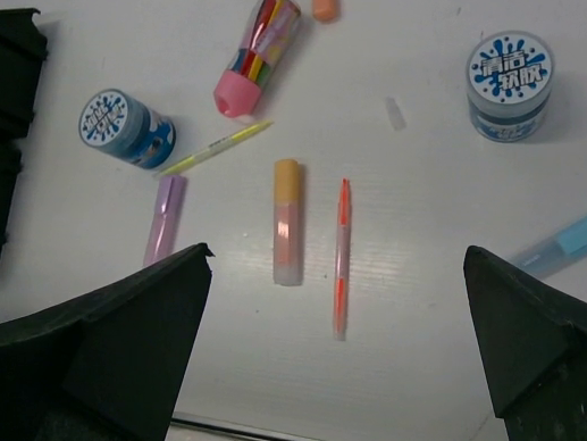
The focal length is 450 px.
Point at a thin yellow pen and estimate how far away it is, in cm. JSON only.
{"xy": [235, 139], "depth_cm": 46.7}
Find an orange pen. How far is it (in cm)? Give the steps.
Location: (344, 205)
Opposite edges: (339, 339), (346, 179)
Size in pixels = √((346 − 339)² + (339 − 179)²) = 160 px
Actual size ≈ 14.4 cm
Distance from the camera = focal length × actual size / size in pixels = 450 × 14.4 / 160 = 40.5 cm
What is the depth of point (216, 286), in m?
0.43
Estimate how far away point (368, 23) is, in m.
0.46
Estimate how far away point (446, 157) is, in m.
0.40
